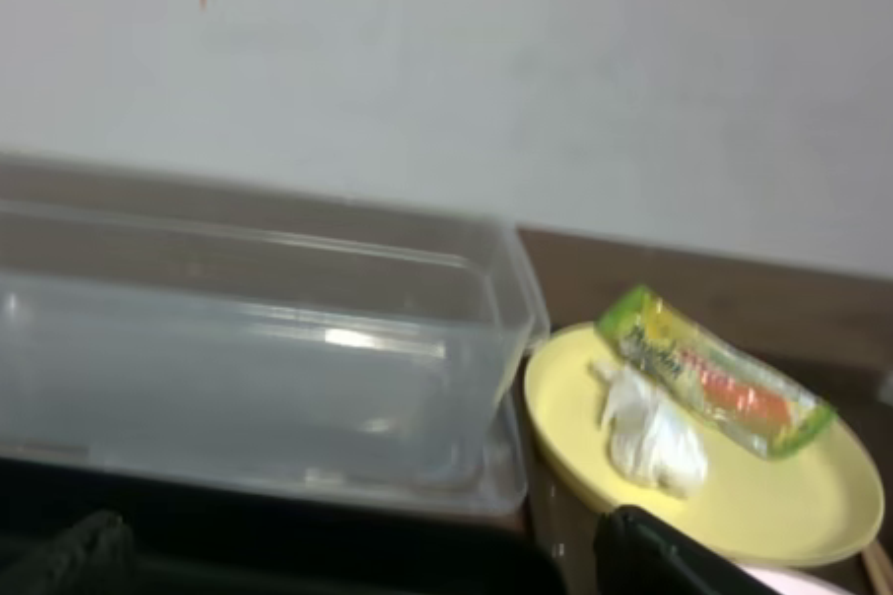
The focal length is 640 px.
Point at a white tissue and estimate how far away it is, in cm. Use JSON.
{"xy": [657, 446], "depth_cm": 32.0}
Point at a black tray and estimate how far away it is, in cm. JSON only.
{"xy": [292, 584], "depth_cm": 26.2}
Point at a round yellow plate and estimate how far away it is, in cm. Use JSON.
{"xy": [787, 513], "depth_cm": 32.4}
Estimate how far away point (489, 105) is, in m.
0.55
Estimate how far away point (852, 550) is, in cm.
29.2
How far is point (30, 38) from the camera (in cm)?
55.6
